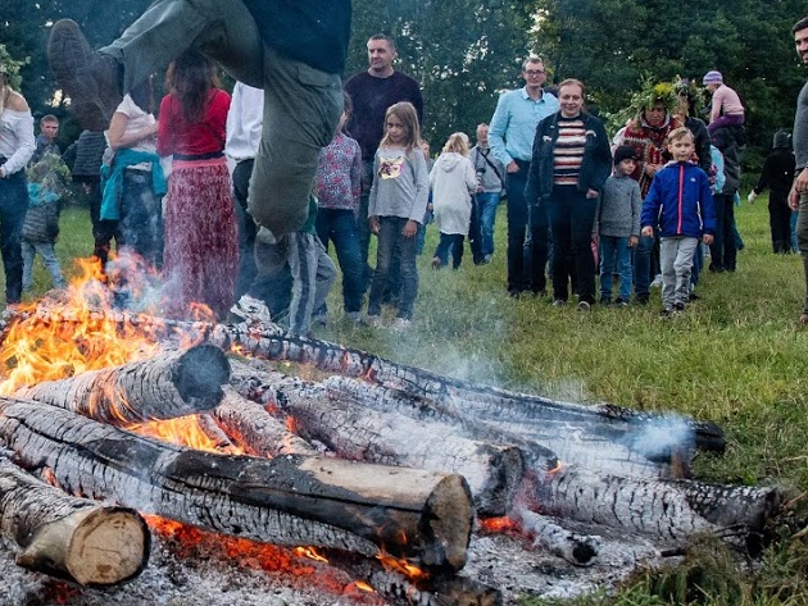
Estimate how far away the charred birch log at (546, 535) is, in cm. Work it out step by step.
Endpoints: (507, 514), (595, 557)
Physical size ≈ 31.9 cm
Apparent size = √((595 - 507)² + (557 - 514)²) = 98 px
Focal length ≈ 1250 px
Depth = focal length · physical size / apparent size = 1250 · 31.9 / 98 = 406.9 cm
